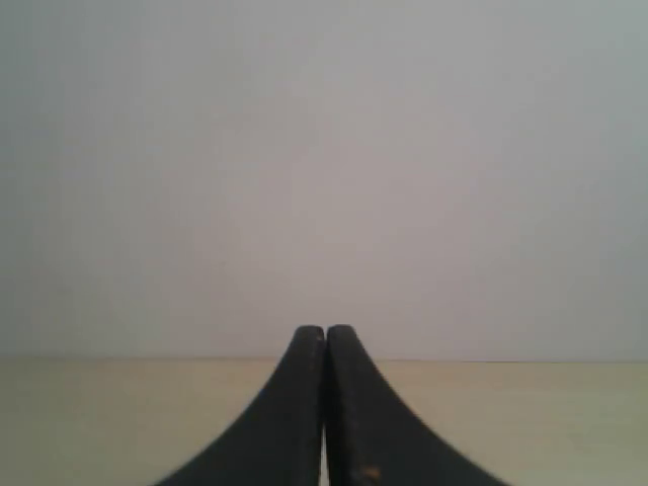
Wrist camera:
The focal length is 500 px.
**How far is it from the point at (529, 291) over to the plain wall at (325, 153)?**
Around 30.1 centimetres

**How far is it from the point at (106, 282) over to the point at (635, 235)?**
Around 65.5 centimetres

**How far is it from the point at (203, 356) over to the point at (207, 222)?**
Around 21.7 centimetres

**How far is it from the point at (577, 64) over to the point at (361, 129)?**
Around 22.4 centimetres

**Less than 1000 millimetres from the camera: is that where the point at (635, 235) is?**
Yes

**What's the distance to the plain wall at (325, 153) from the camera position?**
Around 56.6 centimetres

